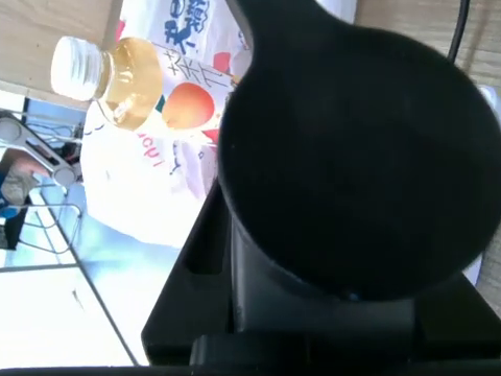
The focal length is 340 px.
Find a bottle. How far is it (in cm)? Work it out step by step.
Location: (158, 92)
Opposite edges: (123, 127), (153, 44)
Span in the image = sqrt((153 - 123)^2 + (127 - 44)^2) = 88 px
Real span ≈ 6.6 cm
Distance = focal length * real span / span in the image = 340 * 6.6 / 88 = 25.5 cm
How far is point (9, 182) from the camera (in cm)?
256.8
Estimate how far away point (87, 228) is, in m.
2.721
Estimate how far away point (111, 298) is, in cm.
232.4
